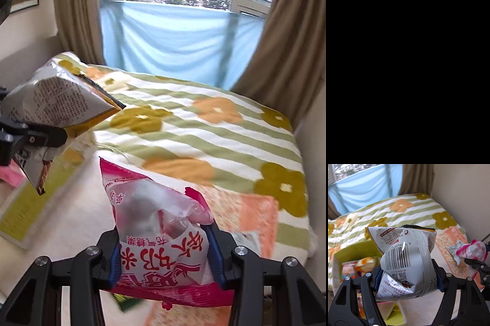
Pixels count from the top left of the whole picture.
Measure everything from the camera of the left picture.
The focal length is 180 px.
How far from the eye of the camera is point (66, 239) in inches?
10.43

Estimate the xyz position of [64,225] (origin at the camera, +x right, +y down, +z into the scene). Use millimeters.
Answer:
(-185, 115, 281)

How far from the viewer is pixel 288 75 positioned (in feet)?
2.681

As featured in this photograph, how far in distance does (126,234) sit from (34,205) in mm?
248

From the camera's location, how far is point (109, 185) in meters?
0.112

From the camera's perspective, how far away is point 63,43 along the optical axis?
1.169 meters

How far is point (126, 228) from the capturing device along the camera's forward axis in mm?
93

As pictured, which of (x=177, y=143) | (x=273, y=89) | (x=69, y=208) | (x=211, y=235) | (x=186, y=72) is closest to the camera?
(x=211, y=235)

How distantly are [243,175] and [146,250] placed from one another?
590mm

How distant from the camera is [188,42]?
1.095 metres

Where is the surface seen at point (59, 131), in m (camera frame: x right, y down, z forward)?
(-0.104, -0.033, 0.155)

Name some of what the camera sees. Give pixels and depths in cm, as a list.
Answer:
- orange mat (248, 214): 31.4 cm
- pink packet (159, 235): 8.8 cm

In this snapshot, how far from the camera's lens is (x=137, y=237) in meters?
0.089

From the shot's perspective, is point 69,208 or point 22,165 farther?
point 69,208

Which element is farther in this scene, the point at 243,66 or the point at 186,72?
the point at 186,72

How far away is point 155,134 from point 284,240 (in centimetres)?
61.3

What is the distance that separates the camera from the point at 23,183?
8.08 inches

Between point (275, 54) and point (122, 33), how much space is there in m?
1.183
